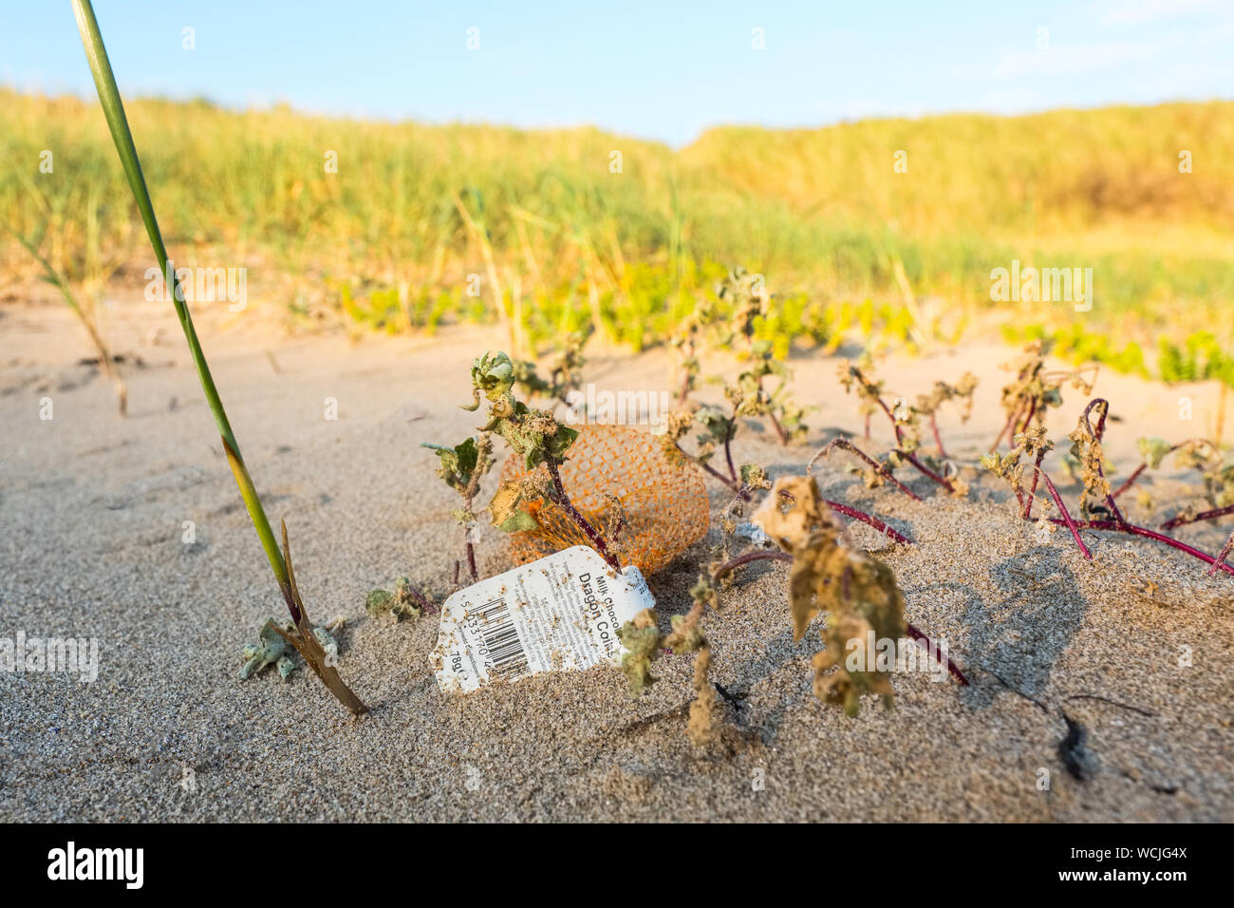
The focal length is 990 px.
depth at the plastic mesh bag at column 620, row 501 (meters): 0.34
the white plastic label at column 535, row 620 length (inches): 3
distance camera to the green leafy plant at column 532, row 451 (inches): 11
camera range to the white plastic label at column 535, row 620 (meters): 0.29
